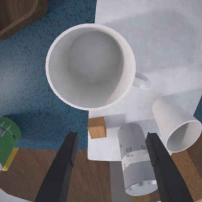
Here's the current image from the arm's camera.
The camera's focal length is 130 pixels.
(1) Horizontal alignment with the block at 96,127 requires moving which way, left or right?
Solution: left
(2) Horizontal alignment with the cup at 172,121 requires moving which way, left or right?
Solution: right
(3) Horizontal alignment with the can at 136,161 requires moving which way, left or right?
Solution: right
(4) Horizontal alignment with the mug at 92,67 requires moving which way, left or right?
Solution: left
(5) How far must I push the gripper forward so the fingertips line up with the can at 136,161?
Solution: roughly 2 cm
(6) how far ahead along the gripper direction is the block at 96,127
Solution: roughly 8 cm
